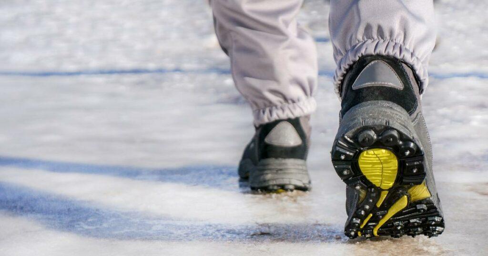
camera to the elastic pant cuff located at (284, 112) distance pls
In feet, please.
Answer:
5.2 ft.
